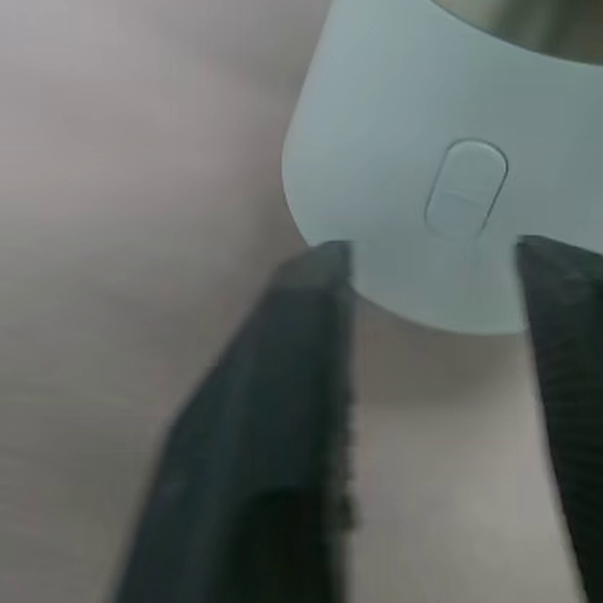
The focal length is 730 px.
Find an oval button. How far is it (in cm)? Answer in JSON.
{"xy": [467, 185], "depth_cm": 12.5}
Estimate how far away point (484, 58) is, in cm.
11.4
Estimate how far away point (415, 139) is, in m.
0.124
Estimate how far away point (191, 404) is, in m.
0.069
